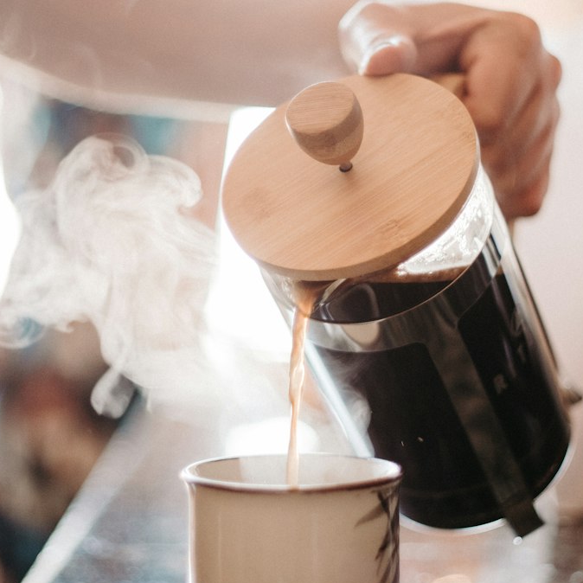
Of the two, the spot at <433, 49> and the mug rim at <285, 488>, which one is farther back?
The spot at <433, 49>.
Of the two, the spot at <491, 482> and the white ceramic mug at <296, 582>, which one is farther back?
The spot at <491, 482>.
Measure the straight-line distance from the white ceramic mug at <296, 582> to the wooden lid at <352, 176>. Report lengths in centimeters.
About 15.4 cm.
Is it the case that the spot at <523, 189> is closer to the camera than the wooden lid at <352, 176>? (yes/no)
No.
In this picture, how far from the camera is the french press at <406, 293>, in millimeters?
About 544 mm.
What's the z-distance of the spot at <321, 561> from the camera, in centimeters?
About 50.1 cm.
